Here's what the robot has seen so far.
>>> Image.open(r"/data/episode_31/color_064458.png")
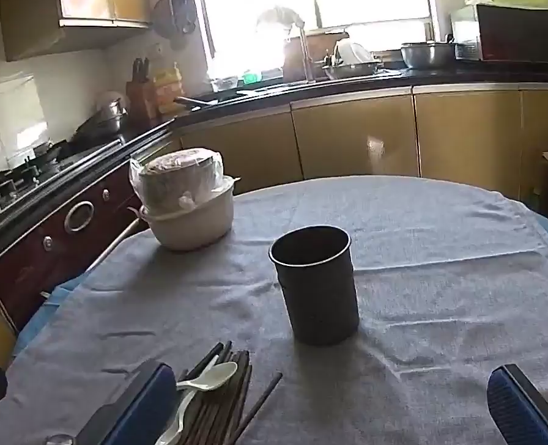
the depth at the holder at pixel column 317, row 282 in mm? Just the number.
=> 339
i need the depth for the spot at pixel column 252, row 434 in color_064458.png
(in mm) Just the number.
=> 289
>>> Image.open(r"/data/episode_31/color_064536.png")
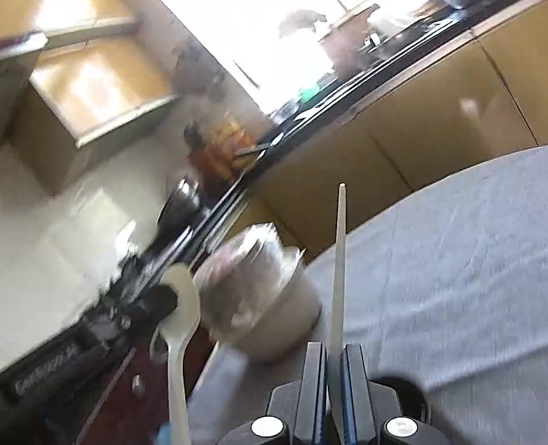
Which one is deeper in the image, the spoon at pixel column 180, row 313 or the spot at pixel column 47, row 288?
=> spot at pixel column 47, row 288
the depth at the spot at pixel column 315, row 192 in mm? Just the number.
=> 1205
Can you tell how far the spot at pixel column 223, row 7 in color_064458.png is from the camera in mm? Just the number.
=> 1697
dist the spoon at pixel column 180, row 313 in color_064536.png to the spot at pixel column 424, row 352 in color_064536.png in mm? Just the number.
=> 241
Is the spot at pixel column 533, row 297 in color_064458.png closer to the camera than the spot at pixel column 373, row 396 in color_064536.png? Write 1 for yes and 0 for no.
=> 0
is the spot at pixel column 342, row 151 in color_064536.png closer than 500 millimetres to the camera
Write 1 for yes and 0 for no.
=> 0
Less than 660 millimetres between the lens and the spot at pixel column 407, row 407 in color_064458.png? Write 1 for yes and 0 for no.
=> 1
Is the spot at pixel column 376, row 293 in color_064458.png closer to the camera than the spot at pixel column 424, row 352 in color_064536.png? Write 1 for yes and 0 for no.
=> 0
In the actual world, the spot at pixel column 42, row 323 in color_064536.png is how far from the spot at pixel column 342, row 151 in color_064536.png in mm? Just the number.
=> 1114
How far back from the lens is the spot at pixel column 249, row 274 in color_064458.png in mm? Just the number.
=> 538
